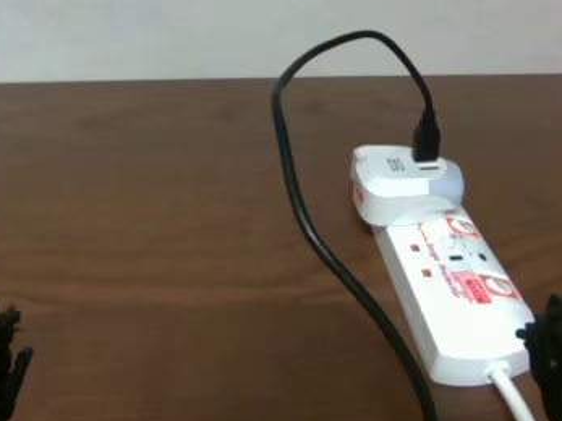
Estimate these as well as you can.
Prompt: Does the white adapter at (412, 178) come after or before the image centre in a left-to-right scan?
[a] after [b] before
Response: [a] after

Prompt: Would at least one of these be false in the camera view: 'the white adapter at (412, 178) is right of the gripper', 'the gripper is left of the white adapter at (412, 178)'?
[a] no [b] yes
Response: [a] no

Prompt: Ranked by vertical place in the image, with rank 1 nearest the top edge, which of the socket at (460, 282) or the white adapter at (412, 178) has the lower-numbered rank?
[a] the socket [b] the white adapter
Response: [b] the white adapter

